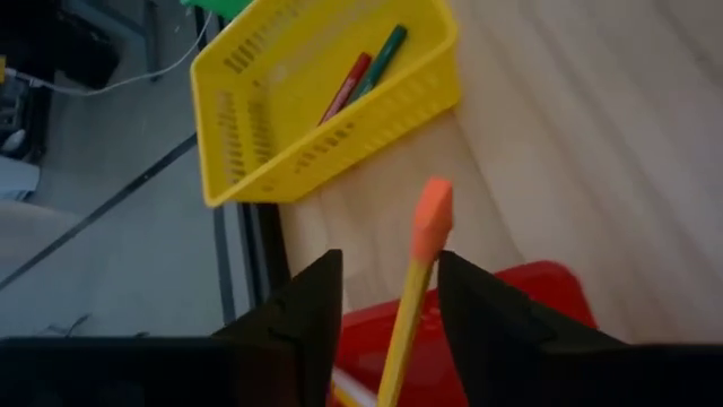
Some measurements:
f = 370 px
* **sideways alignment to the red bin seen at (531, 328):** Right by 0.7 inches.
